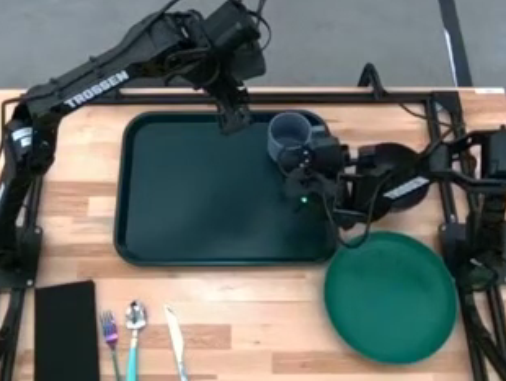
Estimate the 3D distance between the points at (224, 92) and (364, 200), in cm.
29.4
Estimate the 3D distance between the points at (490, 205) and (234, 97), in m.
0.429
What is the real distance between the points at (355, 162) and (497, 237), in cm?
28.0
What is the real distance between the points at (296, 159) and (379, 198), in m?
0.205
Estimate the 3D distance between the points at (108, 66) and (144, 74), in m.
0.048
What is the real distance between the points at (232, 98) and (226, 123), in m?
0.049
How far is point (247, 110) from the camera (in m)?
0.817
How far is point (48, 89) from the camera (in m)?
0.694
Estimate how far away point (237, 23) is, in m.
0.712
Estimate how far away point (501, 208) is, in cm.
79.5
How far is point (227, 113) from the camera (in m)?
0.823
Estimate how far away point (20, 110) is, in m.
0.745
